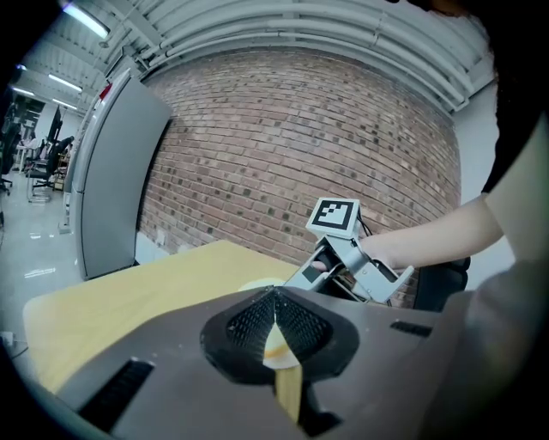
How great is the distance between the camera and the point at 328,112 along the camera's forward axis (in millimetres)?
680

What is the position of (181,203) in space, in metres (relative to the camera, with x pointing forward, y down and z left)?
(0.843, -0.128, 0.700)

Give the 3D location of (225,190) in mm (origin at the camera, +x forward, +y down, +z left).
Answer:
(786, -192, 318)

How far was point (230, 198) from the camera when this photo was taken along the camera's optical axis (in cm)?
78.2

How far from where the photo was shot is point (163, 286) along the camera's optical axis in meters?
0.187

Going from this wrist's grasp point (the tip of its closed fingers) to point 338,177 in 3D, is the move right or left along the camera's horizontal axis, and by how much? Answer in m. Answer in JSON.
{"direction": "right", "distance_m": 0.360}

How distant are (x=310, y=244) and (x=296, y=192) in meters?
0.308

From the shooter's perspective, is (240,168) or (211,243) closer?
(211,243)

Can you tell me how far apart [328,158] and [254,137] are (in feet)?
1.597

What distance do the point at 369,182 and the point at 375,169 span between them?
0.101 m

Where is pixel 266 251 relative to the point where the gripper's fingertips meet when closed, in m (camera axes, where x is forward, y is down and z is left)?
(0.651, 0.133, 0.060)

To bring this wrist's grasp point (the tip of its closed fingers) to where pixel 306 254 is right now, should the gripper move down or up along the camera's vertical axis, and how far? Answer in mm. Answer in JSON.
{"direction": "down", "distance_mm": 148}

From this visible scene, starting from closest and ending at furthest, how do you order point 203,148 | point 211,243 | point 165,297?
point 165,297 → point 211,243 → point 203,148

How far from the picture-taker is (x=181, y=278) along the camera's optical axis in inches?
9.28

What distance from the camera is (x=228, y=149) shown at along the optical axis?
77.8cm

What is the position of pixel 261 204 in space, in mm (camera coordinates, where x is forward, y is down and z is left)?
(754, -96, 82)

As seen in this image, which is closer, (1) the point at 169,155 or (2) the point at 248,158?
(2) the point at 248,158

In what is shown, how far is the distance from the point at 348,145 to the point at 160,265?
102.0cm

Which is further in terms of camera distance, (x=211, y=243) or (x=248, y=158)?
(x=248, y=158)

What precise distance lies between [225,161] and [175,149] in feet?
1.798

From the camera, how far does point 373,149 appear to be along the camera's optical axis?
64.9 centimetres

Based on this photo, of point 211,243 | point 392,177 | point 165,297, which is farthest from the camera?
point 392,177

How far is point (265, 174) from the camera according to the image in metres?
0.746

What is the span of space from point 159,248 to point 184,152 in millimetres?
841

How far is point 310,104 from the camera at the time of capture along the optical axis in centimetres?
69.4

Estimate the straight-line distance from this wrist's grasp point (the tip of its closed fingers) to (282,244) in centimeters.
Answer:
64.3

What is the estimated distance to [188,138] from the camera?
0.829 metres
